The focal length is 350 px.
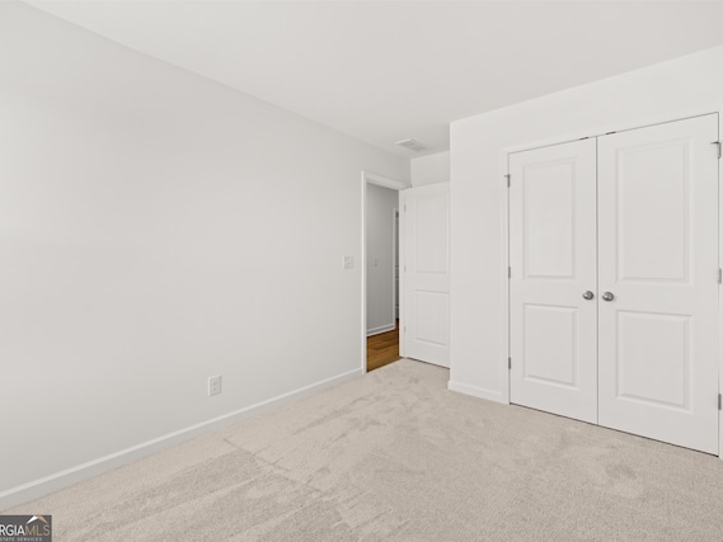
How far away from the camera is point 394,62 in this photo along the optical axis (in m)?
2.26

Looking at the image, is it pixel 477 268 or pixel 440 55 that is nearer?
pixel 440 55

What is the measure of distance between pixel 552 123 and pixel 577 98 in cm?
23

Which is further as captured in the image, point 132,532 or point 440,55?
point 440,55

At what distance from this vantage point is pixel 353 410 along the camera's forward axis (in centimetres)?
283

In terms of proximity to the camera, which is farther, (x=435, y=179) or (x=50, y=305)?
(x=435, y=179)

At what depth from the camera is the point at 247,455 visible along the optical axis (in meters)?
2.22

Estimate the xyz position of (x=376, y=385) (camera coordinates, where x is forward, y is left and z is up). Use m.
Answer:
(3.39, -0.16, -1.12)

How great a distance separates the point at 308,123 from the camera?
3191 mm

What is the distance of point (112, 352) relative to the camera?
2.12 meters

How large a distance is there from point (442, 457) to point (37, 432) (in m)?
2.22

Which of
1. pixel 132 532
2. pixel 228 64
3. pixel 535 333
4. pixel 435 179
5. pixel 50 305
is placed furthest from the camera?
pixel 435 179

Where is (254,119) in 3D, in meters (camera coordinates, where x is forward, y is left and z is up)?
(2.79, 0.84, 1.20)

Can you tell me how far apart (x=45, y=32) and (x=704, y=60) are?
378cm

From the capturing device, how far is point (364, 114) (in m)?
3.08

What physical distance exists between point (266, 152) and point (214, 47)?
83 cm

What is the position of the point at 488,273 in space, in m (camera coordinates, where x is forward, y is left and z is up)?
(3.02, -1.13, -0.02)

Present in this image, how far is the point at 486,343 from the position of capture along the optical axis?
3.04m

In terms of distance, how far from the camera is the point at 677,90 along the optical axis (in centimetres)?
214

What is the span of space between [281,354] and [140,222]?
146cm

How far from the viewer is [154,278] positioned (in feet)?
7.48

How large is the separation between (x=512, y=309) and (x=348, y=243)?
5.60 ft

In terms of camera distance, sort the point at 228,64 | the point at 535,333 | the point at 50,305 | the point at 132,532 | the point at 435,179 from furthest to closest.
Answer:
1. the point at 435,179
2. the point at 535,333
3. the point at 228,64
4. the point at 50,305
5. the point at 132,532
